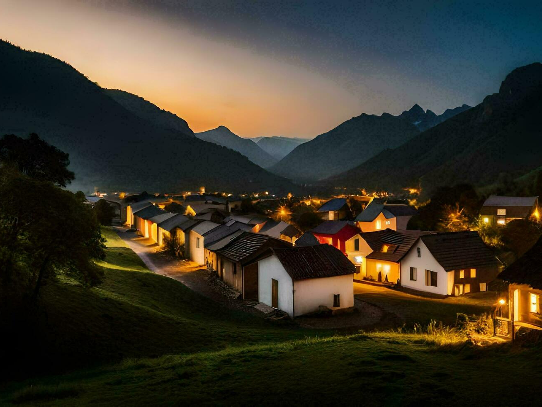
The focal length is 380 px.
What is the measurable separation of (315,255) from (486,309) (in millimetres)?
13809

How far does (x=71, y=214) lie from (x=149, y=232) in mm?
52959

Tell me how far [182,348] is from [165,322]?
3.05m

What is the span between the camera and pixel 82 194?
1475cm

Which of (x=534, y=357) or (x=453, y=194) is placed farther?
(x=453, y=194)

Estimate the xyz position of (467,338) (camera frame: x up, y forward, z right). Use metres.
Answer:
(-5.33, 14.89, 7.75)

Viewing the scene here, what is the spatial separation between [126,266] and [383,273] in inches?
1091

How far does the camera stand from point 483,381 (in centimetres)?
945

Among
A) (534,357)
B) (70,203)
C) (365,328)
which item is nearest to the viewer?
(534,357)

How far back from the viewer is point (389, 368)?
1082 cm

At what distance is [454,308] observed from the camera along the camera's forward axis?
97.3 feet

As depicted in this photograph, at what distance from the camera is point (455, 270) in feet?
120

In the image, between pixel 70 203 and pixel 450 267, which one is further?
pixel 450 267

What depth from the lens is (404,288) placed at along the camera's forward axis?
40296mm

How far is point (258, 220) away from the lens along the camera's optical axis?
6278cm

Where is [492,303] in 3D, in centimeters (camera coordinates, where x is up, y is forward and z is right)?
(-829, 3127, 1843)

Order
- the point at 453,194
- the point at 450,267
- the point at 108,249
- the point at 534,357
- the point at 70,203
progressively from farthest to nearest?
the point at 453,194, the point at 108,249, the point at 450,267, the point at 70,203, the point at 534,357

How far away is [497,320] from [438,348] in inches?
253

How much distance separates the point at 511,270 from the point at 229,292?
72.3 ft

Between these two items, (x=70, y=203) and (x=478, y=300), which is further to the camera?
(x=478, y=300)

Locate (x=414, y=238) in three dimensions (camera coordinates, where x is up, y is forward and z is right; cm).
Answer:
(-401, 4371, 1663)

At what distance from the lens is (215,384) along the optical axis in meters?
10.8

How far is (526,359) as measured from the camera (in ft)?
36.5
